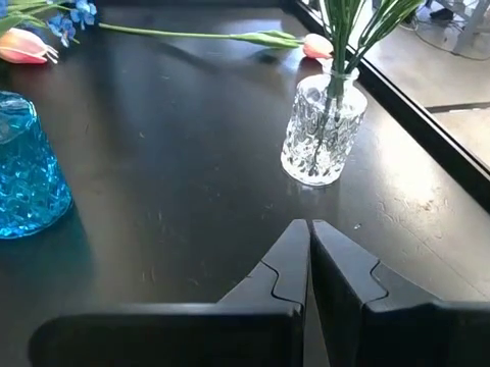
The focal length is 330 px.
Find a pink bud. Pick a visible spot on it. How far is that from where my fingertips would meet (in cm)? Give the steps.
Where the fingertips would meet: pixel (315, 237), depth ≈ 10.9 cm
Pink bud: pixel (21, 49), depth ≈ 35.8 cm
Ahead = object depth − fingertip depth = 35.8 − 10.9 = 24.9 cm
Right of the fingertips ≈ -29.7 cm
Down from the fingertips ≈ -16.3 cm
Straight-line distance = √(ahead² + right² + down²) = √(24.9² + (-29.7)² + (-16.3)²) = 42.0 cm
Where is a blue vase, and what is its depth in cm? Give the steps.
Location: (14, 192)
Opposite edges: (15, 94), (15, 238)
Apparent size = 238 − 94 = 144 px
True size ≈ 9.9 cm
Distance = focal length × true size ÷ apparent size = 330 × 9.9 ÷ 144 = 22.7 cm
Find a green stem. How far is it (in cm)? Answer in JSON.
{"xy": [128, 30], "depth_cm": 46.1}
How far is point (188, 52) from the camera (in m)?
0.457
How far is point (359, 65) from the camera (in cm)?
49.3
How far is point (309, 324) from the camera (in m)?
0.227
